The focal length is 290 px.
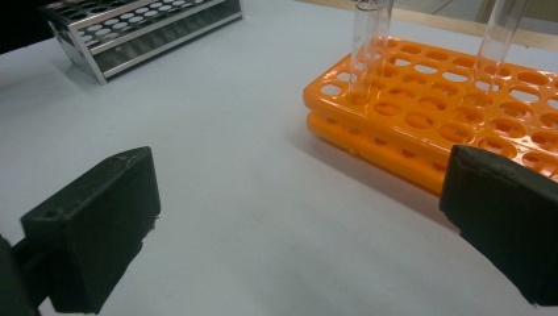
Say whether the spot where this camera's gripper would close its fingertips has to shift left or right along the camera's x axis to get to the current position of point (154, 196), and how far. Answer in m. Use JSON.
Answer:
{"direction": "left", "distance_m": 0.045}

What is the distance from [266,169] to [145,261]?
0.353 feet

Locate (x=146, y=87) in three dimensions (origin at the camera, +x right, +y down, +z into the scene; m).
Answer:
(-0.157, -0.084, 0.339)

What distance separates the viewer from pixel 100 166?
0.240 ft

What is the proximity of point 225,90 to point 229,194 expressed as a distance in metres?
0.148

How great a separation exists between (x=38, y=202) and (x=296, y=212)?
208 mm

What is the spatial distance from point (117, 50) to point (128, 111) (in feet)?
0.326

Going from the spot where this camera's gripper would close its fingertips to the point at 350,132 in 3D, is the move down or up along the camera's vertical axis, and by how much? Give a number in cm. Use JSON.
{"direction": "up", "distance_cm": 2.6}

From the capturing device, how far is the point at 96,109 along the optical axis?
0.315 meters

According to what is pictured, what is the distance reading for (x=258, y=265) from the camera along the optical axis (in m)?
0.178

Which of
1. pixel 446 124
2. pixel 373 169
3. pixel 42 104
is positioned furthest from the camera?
pixel 42 104

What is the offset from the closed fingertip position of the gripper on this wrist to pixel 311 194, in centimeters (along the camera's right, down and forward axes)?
(1.5, 2.0, 10.0)

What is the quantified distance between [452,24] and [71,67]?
563 mm

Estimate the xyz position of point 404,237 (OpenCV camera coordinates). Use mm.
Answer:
(80, 51, 182)

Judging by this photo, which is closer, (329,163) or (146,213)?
(146,213)

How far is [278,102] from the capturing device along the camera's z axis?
297 millimetres

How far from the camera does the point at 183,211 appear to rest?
0.211 meters

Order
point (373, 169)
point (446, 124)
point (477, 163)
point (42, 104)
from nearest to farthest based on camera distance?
point (477, 163) → point (446, 124) → point (373, 169) → point (42, 104)

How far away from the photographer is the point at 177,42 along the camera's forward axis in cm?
39.9

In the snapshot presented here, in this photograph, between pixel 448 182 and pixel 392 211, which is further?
pixel 392 211

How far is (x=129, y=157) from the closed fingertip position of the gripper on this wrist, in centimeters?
6.1

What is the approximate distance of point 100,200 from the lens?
0.204 ft

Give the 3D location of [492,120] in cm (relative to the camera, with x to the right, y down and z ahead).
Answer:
(13.7, -2.4, 18.1)

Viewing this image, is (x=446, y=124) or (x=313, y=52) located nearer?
(x=446, y=124)

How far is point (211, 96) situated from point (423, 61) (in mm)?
209

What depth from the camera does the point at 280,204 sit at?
0.208m

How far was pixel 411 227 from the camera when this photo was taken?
18.7 centimetres
